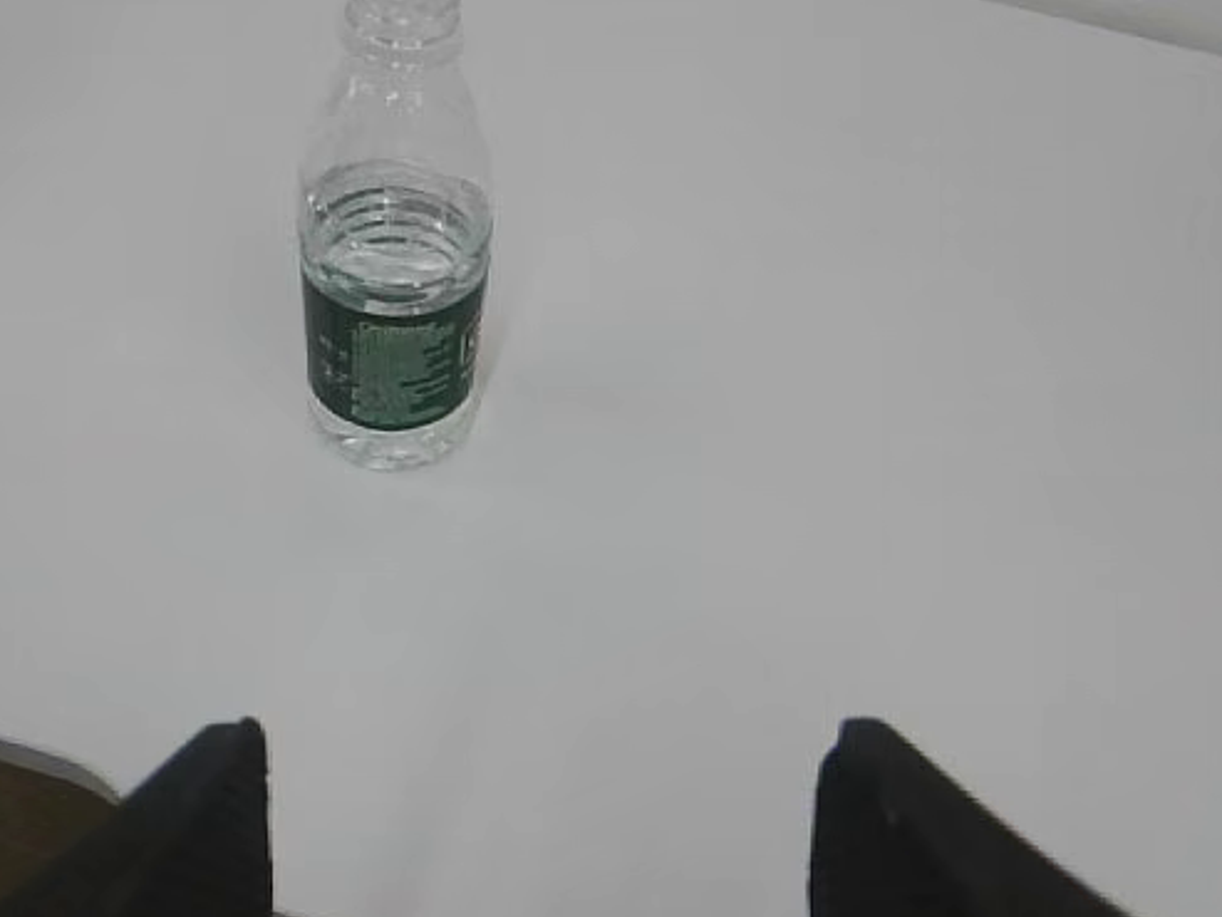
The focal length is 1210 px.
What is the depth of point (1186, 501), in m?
0.472
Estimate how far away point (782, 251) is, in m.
0.532
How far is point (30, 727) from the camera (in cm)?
36.0
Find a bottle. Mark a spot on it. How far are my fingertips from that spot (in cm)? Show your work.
Where the fingertips would meet: at (536, 763), depth: about 12.1 cm
Bottle: at (397, 236), depth: about 35.8 cm
Forward = object depth - fingertip depth = 35.8 - 12.1 = 23.7 cm
Right of the fingertips: about -4.3 cm
Down from the fingertips: about -10.5 cm
Distance = sqrt(forward^2 + right^2 + down^2) = sqrt(23.7^2 + (-4.3)^2 + (-10.5)^2) = 26.3 cm
